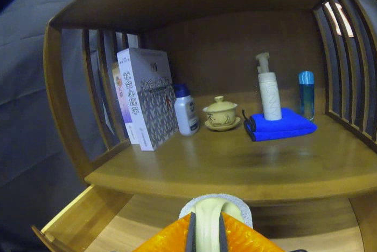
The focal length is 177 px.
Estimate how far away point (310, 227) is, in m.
0.215
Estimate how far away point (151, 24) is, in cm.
38.1
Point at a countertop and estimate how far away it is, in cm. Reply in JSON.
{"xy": [244, 166], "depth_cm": 25.2}
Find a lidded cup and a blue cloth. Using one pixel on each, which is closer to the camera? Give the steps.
Lidded cup: pixel (221, 113), depth ≈ 37.4 cm
Blue cloth: pixel (282, 125), depth ≈ 32.4 cm
Comparison: 32.4 < 37.4
Closer: blue cloth
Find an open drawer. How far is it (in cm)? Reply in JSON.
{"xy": [115, 224], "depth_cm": 28.7}
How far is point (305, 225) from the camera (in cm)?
22.2
